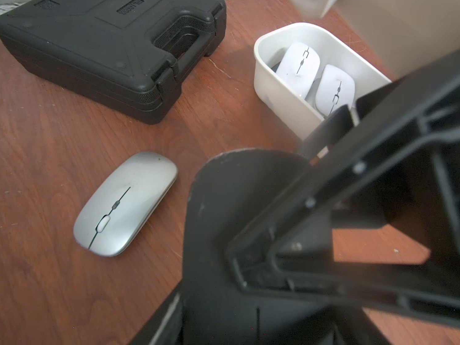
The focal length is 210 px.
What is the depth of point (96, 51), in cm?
22.7
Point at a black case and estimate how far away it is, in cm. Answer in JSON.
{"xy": [114, 36], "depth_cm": 24.1}
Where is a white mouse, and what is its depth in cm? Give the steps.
Pixel: (297, 70)
Edges: (282, 60), (315, 76)
Size in the image = √((315 - 282)² + (76 - 60)²) = 37 px
True size ≈ 5.4 cm
Distance = focal length × true size / size in the image = 210 × 5.4 / 37 = 30.6 cm
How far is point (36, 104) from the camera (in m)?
0.257
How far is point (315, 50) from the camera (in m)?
0.343
